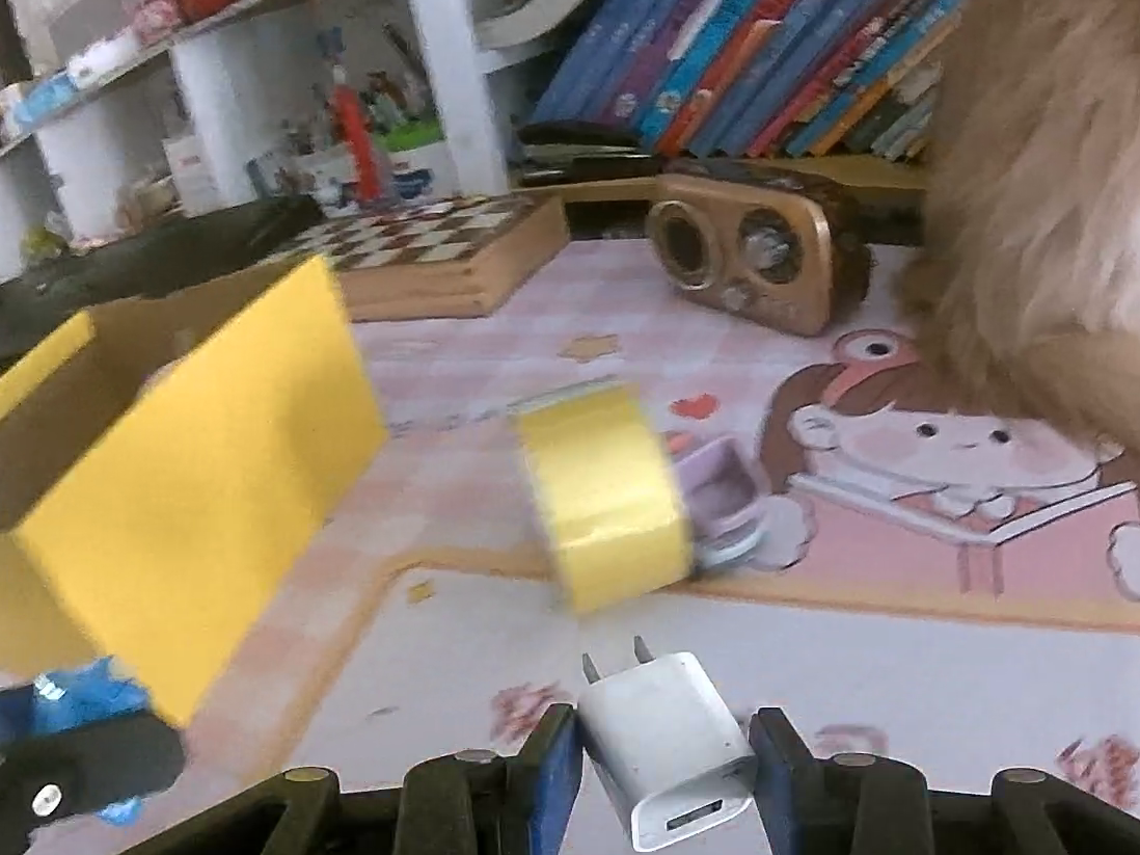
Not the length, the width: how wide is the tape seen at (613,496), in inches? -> Approximately 1.8 in
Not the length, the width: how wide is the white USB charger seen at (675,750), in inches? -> Approximately 1.0 in
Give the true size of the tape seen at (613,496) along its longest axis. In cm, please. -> Approximately 7.3 cm
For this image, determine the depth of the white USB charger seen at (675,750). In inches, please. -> Approximately 4.9 in
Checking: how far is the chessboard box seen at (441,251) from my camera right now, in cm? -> Approximately 51.1 cm
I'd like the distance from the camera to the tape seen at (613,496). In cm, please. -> Approximately 24.2 cm
